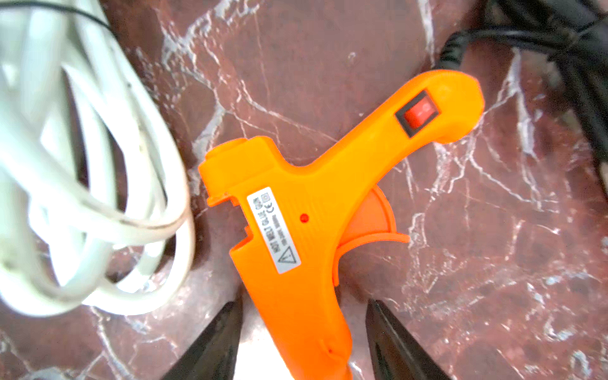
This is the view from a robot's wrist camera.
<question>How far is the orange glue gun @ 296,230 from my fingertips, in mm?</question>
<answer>Around 41 mm.</answer>
